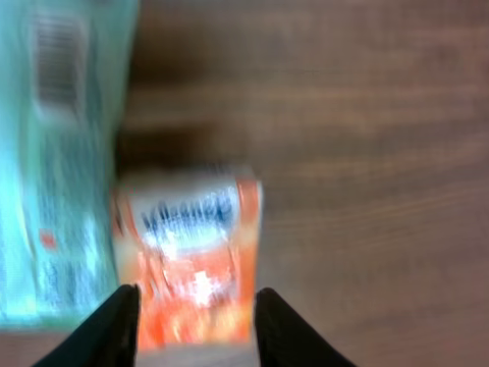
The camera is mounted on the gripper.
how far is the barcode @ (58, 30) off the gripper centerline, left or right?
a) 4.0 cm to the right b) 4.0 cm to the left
b
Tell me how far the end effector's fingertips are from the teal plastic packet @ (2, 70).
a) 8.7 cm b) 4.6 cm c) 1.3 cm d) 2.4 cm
a
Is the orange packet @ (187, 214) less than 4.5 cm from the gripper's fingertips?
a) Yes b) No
a
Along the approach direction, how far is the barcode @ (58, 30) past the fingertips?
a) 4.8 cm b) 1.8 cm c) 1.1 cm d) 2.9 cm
d
